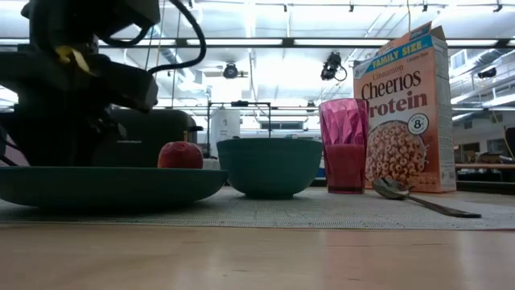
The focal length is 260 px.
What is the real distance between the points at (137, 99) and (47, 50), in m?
0.086
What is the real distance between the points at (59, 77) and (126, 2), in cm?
9.0
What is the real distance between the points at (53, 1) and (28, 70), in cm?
12.8
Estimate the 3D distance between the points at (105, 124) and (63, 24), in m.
0.116
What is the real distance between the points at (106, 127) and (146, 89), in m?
0.116
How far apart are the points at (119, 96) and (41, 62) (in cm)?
8.8
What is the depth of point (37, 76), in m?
0.173
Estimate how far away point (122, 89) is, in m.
0.250
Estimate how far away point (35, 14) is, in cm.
25.0
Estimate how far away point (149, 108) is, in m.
0.283
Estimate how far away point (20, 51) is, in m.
0.174
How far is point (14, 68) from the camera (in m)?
0.172
